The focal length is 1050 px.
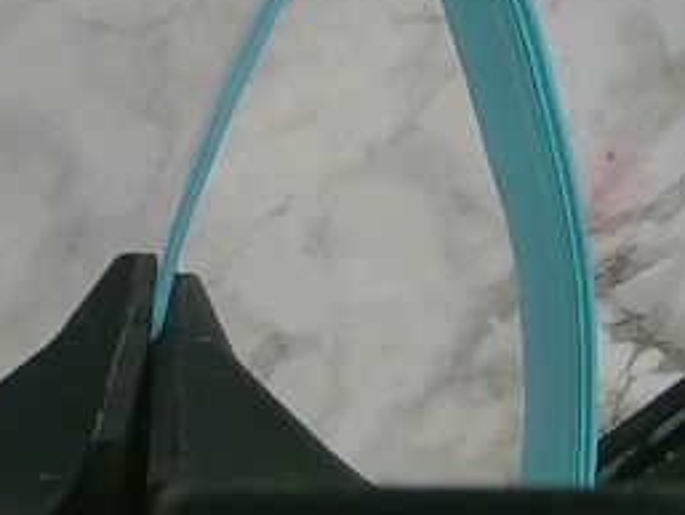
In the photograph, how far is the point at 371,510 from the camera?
33 millimetres

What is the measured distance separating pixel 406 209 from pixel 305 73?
2.57 inches

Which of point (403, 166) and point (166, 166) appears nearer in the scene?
point (166, 166)

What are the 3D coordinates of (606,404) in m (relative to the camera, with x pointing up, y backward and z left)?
(-0.059, -0.452, -0.106)

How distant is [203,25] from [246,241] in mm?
75

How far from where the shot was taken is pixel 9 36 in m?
0.308

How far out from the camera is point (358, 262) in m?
0.383

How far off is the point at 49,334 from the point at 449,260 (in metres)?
0.152

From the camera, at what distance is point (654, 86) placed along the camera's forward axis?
1.412 ft

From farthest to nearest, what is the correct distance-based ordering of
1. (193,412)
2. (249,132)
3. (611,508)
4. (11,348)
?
(249,132)
(11,348)
(193,412)
(611,508)

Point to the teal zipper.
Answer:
[558,286]

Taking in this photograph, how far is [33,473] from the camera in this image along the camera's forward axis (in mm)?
75

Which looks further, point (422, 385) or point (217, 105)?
point (422, 385)

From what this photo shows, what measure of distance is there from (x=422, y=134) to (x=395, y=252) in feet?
0.144

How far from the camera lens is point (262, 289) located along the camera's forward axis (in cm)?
36.8

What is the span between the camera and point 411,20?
37.3 cm

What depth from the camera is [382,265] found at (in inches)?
15.28

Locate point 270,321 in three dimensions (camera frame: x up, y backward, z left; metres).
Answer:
(-0.022, -0.371, 0.026)
